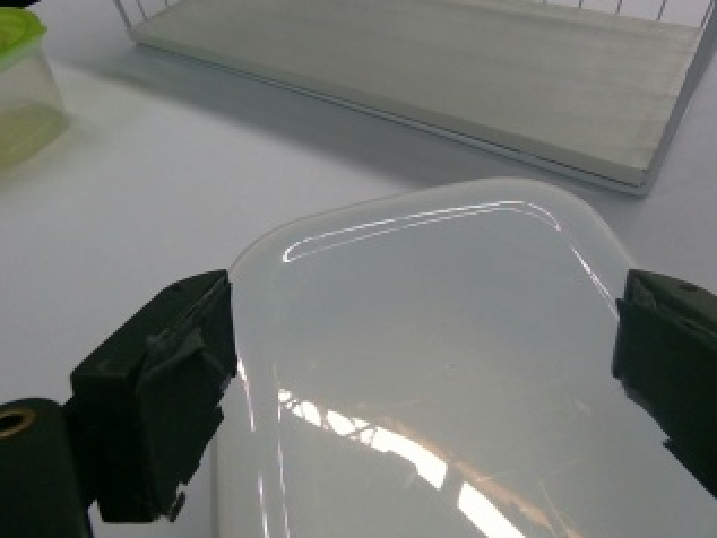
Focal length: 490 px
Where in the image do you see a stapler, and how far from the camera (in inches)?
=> I'd need a view that shows the stapler, and this one doesn't.
Give the pixel coordinates of a white box.
=> (435, 371)
Is the gap between the camera and the spot at pixel (394, 89) smaller than 6 inches? Yes or no?
=> no
